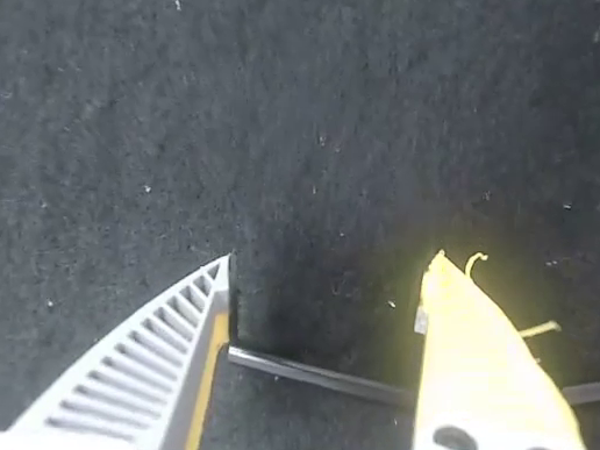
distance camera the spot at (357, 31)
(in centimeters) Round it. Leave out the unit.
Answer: 14
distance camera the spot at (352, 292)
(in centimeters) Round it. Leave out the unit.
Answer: 14
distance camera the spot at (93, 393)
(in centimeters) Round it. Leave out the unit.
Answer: 8
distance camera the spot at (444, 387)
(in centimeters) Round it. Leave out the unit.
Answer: 8
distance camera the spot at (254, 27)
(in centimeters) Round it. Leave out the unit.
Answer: 14
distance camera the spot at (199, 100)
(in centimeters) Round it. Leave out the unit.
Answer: 14
